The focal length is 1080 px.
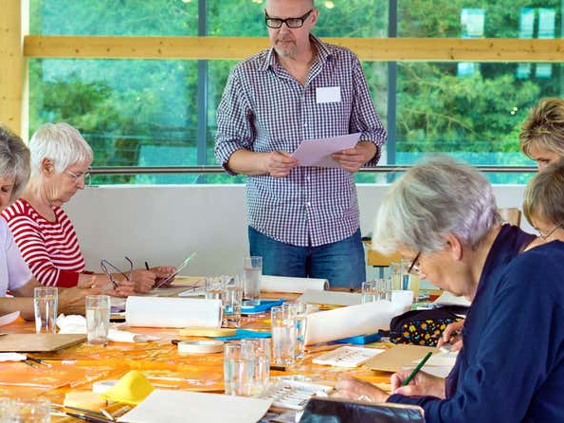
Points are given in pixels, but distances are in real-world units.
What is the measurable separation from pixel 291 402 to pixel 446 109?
22.7 feet

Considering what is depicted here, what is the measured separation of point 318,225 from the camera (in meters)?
4.48

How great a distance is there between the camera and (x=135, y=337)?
284cm

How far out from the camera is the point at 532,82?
8857 millimetres

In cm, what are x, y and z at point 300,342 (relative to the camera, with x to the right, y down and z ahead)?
(5, 32, 263)

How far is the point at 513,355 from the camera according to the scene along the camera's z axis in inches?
72.3

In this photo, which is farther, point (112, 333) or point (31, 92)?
point (31, 92)

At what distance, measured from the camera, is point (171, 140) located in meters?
8.60

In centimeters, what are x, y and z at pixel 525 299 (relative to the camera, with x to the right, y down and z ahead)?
(41, 15, 186)

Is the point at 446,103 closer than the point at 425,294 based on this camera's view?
No

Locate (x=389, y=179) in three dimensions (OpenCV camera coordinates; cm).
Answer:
(84, -25, 853)

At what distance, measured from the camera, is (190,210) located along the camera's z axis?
273 inches

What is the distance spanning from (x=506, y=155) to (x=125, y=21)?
3.25 metres

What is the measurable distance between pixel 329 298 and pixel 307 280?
32cm

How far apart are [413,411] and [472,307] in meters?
0.48

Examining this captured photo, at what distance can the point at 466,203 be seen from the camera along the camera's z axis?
2.04 metres

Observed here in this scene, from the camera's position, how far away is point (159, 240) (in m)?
6.83

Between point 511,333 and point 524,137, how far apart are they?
82.8 inches

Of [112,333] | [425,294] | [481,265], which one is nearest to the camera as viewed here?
[481,265]

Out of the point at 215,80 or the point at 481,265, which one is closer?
the point at 481,265

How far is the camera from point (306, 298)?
11.8ft

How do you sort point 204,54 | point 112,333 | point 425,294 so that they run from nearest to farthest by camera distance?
point 112,333 < point 425,294 < point 204,54

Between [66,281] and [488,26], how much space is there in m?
5.68
